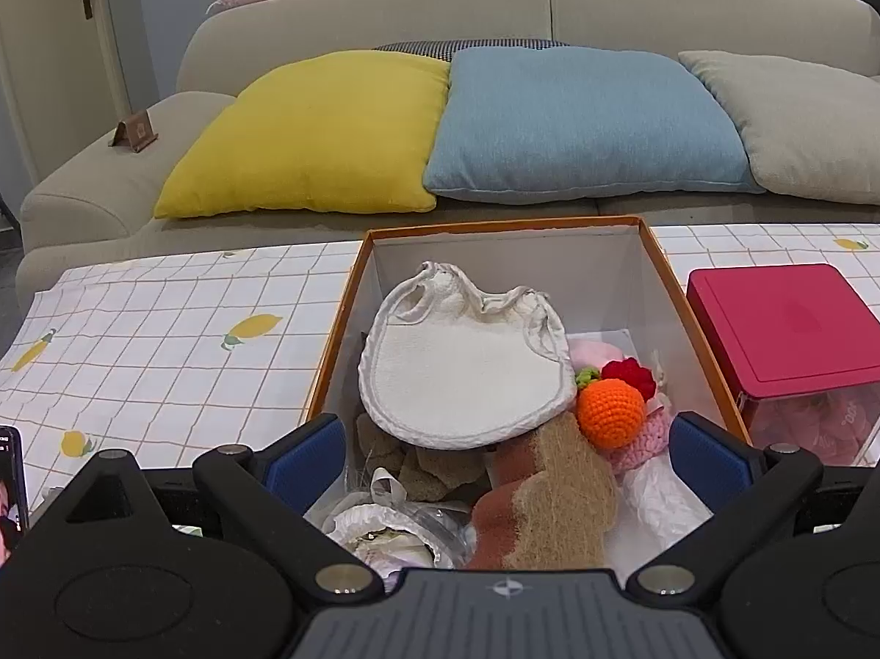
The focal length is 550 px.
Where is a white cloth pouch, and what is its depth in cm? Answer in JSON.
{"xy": [461, 367], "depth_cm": 32.2}
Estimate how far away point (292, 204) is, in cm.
66.5
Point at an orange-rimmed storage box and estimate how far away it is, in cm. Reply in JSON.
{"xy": [604, 271], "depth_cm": 43.3}
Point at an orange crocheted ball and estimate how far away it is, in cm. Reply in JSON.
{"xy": [612, 409], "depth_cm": 29.9}
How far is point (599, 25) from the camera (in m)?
1.171
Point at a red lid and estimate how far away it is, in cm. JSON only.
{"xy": [788, 330], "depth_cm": 28.9}
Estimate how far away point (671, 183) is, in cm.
66.4
